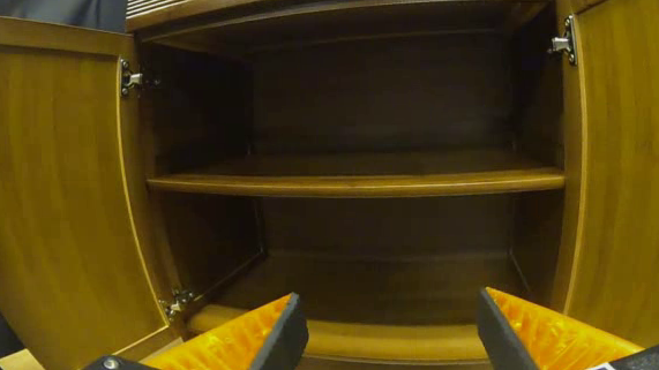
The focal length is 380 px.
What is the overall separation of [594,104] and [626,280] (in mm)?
185

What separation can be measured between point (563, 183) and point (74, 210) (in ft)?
1.979

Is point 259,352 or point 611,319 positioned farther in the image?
point 611,319

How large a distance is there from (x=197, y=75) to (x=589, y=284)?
2.260ft

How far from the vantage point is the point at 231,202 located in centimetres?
77.2

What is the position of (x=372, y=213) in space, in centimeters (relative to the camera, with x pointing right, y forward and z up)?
(9.5, 83.1, -7.5)

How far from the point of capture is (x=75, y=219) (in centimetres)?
41.3

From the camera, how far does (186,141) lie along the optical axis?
605mm

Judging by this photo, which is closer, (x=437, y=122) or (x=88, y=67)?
(x=88, y=67)

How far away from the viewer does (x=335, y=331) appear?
59.7 centimetres

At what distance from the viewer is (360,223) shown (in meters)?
0.844

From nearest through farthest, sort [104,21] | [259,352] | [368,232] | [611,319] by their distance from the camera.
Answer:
[259,352] → [611,319] → [368,232] → [104,21]

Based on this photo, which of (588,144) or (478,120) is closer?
(588,144)

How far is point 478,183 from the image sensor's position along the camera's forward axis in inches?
14.93

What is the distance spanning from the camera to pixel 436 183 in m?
0.396

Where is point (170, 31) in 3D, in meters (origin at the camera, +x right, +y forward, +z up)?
(-0.227, 0.432, 0.225)

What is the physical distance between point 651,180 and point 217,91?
70.1cm

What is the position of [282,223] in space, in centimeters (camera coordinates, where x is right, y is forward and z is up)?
(-11.7, 90.0, -10.8)

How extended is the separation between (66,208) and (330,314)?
486 millimetres

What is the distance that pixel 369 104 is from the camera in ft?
2.446

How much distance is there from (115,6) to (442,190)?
137.3 cm

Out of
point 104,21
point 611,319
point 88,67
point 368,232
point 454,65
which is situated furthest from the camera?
point 104,21

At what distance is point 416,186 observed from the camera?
399 mm
